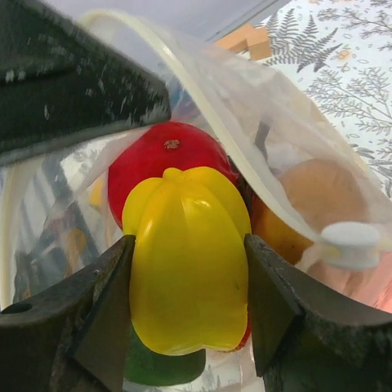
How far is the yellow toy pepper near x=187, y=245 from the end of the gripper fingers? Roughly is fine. roughly 3 centimetres
